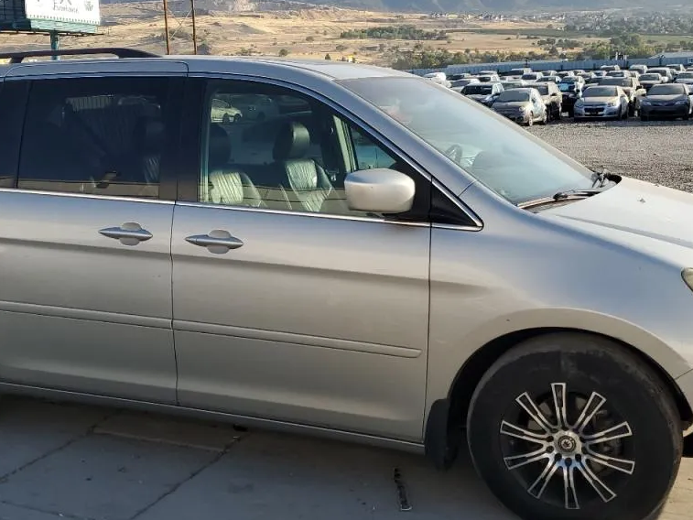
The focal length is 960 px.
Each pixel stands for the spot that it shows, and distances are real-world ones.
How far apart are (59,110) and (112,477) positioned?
1792 millimetres

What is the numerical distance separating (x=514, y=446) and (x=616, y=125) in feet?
93.6

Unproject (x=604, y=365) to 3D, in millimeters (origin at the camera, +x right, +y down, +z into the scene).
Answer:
(960, 394, 3610)

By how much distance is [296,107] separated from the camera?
14.0ft

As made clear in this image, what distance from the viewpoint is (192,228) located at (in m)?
4.19

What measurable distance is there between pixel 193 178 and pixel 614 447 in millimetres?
2103

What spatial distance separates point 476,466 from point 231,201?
154 centimetres

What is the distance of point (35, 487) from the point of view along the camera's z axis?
4.35m

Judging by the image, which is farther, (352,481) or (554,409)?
(352,481)

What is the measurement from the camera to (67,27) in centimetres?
5813

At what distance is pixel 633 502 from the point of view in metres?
3.67

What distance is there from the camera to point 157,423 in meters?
5.12

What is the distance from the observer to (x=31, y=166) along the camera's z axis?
4.66m

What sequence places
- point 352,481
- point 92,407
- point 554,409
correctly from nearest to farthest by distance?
point 554,409
point 352,481
point 92,407

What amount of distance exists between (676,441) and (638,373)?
0.30 meters

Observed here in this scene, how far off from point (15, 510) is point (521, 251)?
2.43m

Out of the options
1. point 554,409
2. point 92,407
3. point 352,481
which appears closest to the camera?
point 554,409

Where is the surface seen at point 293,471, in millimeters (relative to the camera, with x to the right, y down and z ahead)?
(-250, 989, 4487)

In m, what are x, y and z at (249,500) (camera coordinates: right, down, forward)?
(-0.43, 1.05, 4.19)

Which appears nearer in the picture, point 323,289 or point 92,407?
point 323,289

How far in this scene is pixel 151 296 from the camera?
4.30 metres

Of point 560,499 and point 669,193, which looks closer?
point 560,499

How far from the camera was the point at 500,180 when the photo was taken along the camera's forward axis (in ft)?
13.5
